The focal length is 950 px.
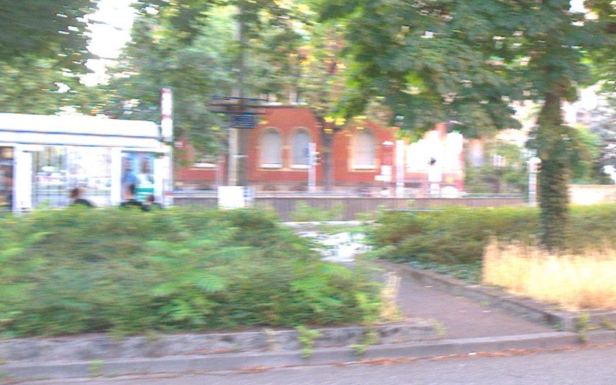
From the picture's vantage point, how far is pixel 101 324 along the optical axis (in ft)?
27.7

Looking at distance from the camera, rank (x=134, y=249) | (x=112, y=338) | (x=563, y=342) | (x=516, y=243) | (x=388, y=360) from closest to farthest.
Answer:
(x=112, y=338)
(x=388, y=360)
(x=563, y=342)
(x=134, y=249)
(x=516, y=243)

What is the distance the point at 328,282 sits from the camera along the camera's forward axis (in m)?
8.78

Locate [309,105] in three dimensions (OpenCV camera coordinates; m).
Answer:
(0.12, -5.04, 57.90)

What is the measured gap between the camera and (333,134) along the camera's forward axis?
5906 cm

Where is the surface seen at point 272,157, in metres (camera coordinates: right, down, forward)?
(-2.35, -2.29, 64.12)

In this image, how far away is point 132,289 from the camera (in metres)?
8.67

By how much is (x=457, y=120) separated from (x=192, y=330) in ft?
13.7

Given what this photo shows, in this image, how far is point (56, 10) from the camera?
36.6ft

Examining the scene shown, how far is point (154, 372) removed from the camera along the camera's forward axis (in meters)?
7.80

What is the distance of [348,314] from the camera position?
29.0 ft

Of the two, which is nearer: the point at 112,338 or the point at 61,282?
the point at 112,338

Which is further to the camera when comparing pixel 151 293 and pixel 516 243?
pixel 516 243

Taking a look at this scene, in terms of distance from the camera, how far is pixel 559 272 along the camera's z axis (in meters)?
10.8

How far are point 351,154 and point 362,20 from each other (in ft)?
157

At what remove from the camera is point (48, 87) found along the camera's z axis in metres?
44.9

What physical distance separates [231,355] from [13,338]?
5.81 feet

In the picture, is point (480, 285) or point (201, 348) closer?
point (201, 348)

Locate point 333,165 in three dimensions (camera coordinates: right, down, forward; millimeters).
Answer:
(1598, -1571, 59337)

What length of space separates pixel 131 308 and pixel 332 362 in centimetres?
181

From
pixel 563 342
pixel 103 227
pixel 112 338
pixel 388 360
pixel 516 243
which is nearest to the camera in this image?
pixel 112 338

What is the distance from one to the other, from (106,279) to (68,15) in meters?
4.67

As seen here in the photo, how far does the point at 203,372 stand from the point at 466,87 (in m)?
4.74
